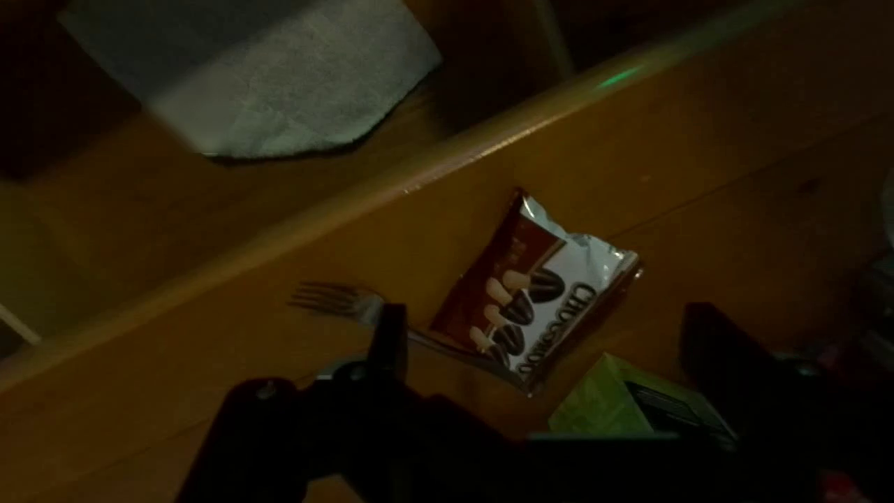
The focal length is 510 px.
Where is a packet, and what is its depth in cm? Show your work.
Position in the image: (547, 273)
Edge pixels: (485, 368), (575, 233)
Apparent span = sqrt((575 - 485)^2 + (368 - 233)^2) = 162 px
True span ≈ 9.6 cm
Depth = focal length * true span / apparent span = 510 * 9.6 / 162 = 30.2 cm
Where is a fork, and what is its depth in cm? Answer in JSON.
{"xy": [333, 299], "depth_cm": 29.8}
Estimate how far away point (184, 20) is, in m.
0.441
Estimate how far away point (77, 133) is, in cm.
47.6
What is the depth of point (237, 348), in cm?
30.7
